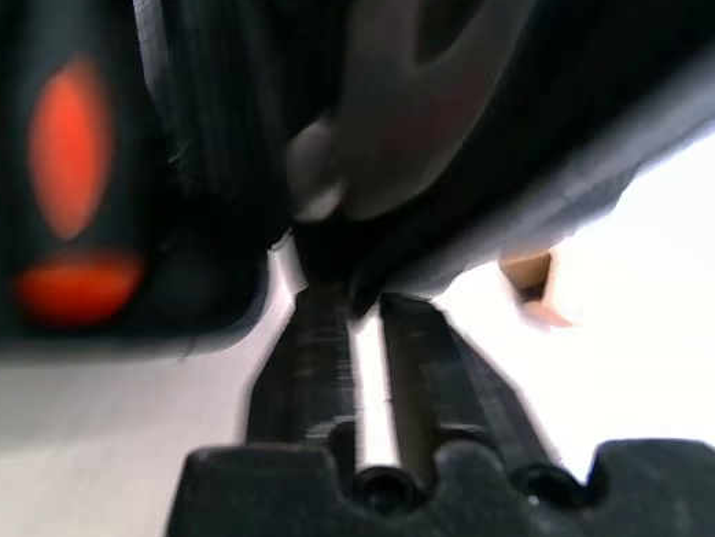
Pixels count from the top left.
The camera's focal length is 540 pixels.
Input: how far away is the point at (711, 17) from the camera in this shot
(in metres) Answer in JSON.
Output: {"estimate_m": 0.064}
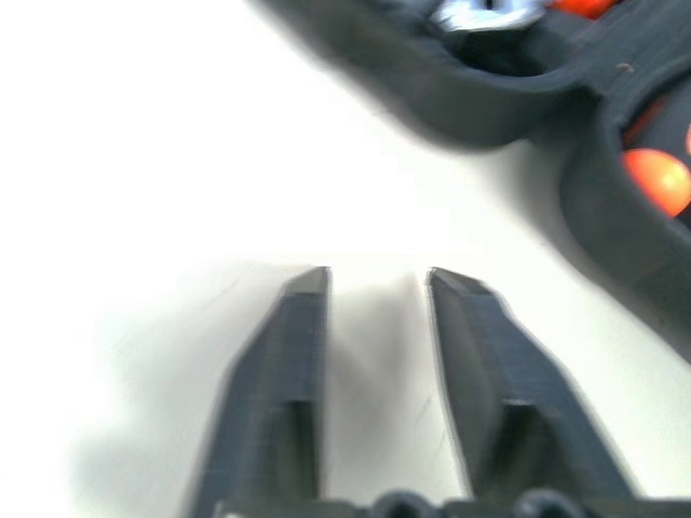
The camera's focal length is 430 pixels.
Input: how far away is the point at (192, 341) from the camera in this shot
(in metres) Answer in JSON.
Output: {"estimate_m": 0.103}
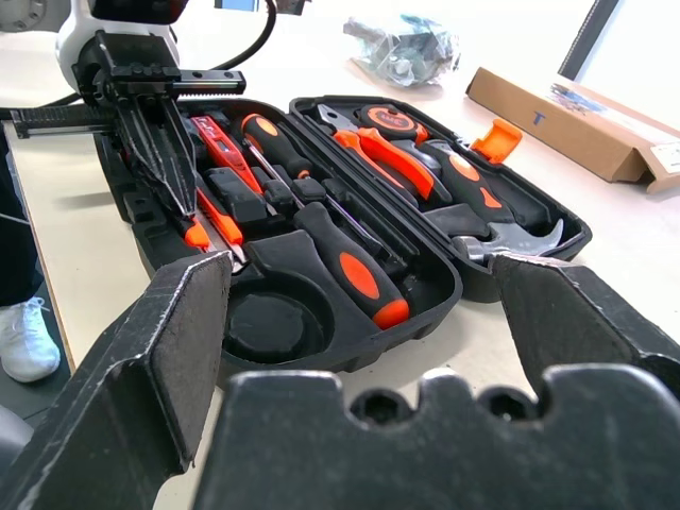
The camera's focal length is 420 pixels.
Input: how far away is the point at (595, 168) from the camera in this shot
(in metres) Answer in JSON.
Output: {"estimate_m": 0.477}
